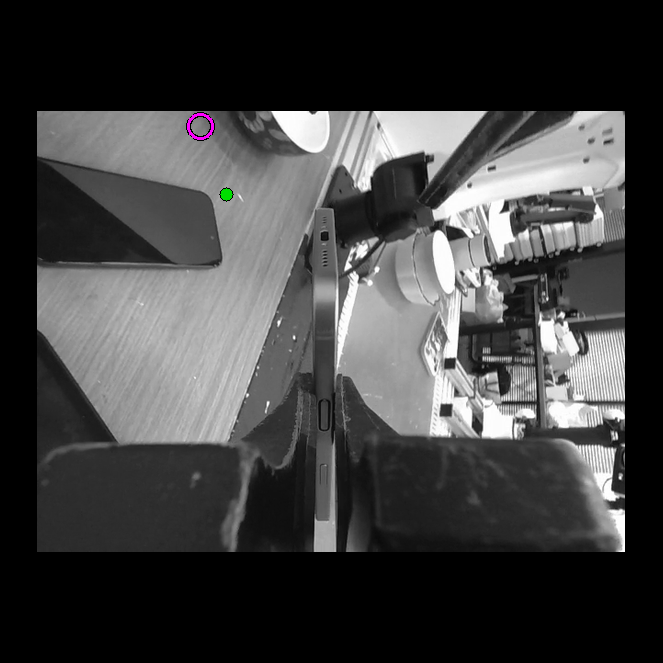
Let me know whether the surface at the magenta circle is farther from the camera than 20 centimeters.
yes

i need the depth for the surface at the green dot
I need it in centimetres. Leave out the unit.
36.2

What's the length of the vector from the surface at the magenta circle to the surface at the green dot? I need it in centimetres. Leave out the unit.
6.5

